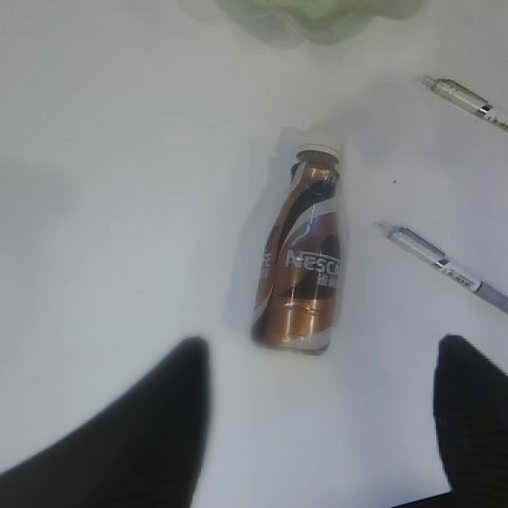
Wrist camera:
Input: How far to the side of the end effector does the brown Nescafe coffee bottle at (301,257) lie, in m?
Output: Left by 0.013m.
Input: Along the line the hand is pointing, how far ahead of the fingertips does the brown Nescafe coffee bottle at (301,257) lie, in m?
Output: Approx. 0.228m.
